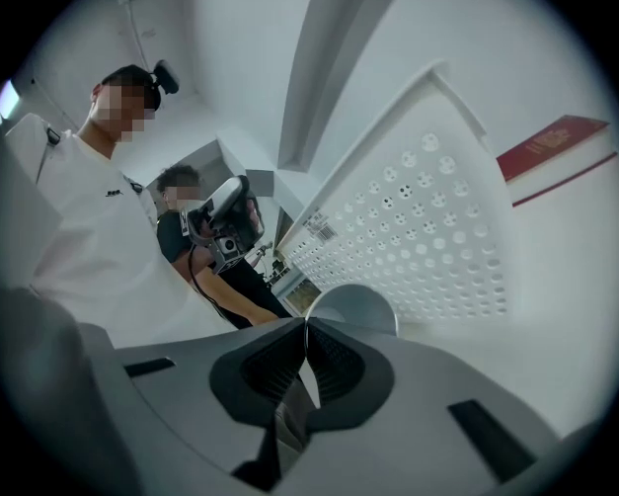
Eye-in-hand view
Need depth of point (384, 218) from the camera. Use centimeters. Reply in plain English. Somewhere near 11.2 centimetres.
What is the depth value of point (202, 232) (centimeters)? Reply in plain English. Around 23.5 centimetres.
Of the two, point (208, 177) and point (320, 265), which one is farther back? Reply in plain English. I think point (208, 177).
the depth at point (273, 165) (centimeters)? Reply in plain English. Its depth is about 99.2 centimetres.
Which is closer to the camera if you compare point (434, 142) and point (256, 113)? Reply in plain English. Point (434, 142).
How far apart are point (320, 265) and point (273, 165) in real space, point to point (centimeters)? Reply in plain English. Just about 102.5 centimetres.
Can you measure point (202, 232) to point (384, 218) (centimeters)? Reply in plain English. 28.2 centimetres
